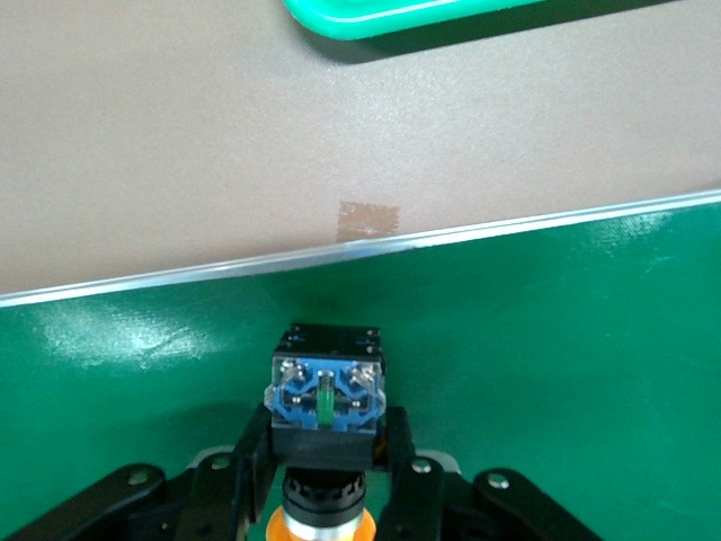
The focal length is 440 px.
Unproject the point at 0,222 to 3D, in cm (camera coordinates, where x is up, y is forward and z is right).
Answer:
(2.5, 22.0, -18.5)

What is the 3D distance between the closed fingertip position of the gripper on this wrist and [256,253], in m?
0.099

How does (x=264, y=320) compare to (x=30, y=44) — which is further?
(x=30, y=44)

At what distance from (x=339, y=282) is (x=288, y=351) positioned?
0.029 m

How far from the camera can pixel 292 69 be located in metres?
0.202

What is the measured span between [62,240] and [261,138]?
116mm

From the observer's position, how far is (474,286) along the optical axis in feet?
0.489

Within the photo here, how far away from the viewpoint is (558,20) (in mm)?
196

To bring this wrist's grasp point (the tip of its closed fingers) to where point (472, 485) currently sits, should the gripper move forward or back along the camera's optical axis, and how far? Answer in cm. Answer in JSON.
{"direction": "back", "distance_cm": 5.2}

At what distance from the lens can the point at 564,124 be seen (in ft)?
0.671

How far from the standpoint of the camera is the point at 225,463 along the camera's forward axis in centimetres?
11.6

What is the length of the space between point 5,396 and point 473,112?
0.745ft

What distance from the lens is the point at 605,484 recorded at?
0.532 ft

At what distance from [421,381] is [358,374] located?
33mm

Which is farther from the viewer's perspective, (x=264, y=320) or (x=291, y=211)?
(x=291, y=211)

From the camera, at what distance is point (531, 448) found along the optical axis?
16.0cm

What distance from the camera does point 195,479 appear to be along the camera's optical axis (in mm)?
110

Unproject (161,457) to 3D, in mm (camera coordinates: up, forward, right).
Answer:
(-71, 166, -78)

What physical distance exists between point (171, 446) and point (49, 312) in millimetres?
66

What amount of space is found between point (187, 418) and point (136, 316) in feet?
0.140

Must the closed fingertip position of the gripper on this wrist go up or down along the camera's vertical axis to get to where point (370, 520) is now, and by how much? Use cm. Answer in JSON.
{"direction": "down", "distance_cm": 2.7}

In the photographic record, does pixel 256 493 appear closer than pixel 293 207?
Yes

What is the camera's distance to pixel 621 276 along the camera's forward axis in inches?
5.78

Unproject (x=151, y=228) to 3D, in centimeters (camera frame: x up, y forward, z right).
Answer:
(2.2, 21.9, -10.7)

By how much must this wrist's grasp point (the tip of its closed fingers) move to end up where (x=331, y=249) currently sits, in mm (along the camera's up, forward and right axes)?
(71, 55, -5)

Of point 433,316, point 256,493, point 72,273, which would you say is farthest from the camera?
point 72,273

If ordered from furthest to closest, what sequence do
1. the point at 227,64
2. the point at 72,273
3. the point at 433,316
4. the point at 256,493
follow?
the point at 72,273 > the point at 227,64 > the point at 433,316 > the point at 256,493
